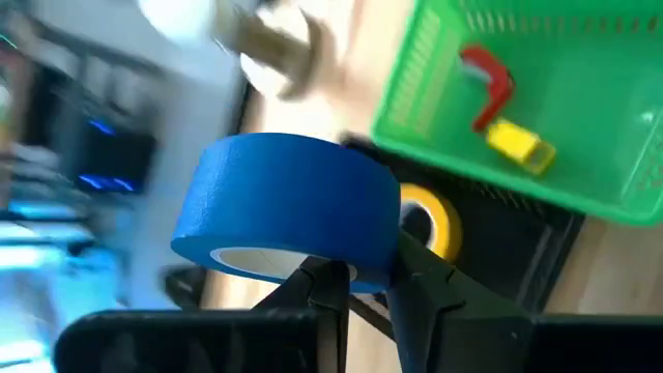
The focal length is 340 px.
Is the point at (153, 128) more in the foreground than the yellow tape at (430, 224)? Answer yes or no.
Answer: No.
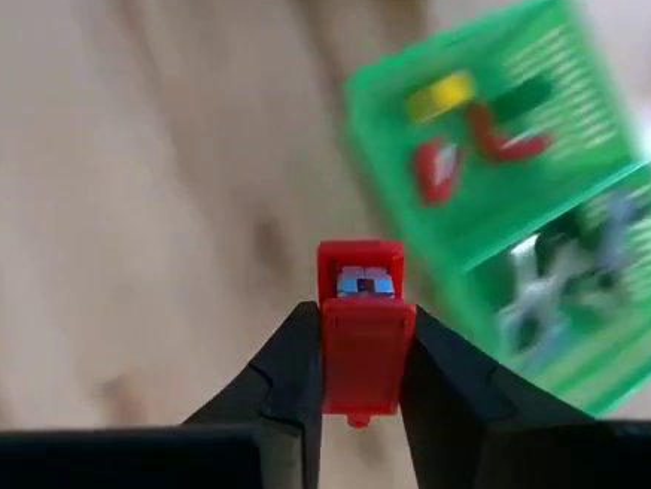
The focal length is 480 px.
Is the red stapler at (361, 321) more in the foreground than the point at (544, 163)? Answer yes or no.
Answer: Yes.
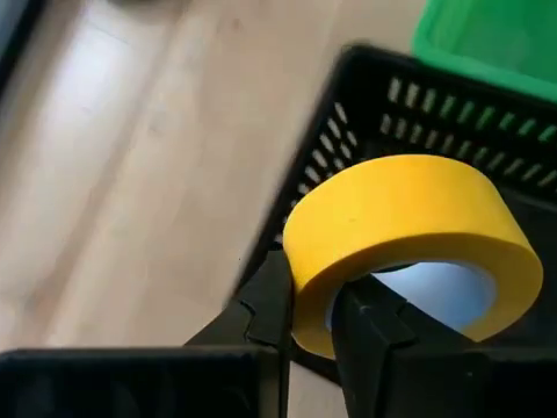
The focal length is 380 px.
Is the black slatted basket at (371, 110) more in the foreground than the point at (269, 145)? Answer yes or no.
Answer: Yes.
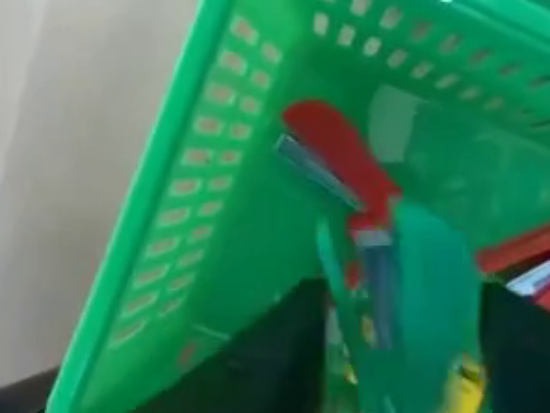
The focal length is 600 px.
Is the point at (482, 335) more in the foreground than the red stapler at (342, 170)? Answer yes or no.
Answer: Yes.
